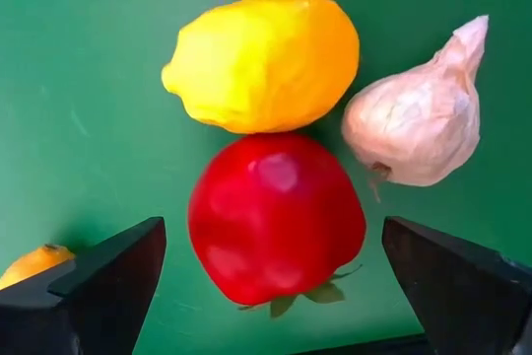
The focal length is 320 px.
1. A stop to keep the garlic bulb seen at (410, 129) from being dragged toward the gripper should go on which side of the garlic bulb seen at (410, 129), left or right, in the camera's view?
left
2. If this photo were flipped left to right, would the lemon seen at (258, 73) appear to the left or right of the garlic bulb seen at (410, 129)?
right
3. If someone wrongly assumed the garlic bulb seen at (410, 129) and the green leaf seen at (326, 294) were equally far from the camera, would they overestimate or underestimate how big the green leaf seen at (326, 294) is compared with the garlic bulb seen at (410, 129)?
underestimate
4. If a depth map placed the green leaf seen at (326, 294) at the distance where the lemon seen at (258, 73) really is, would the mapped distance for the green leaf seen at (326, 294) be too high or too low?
too low
